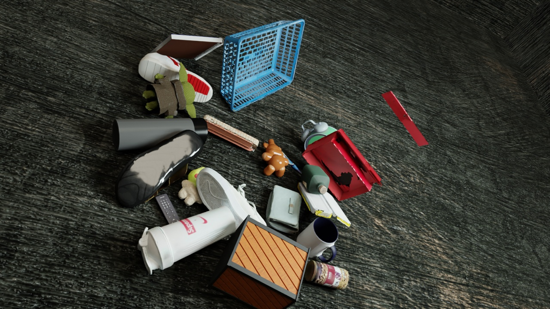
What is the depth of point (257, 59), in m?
1.318
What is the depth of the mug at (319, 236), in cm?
108.4
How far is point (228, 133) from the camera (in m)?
1.176
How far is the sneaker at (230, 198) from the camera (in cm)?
103.9
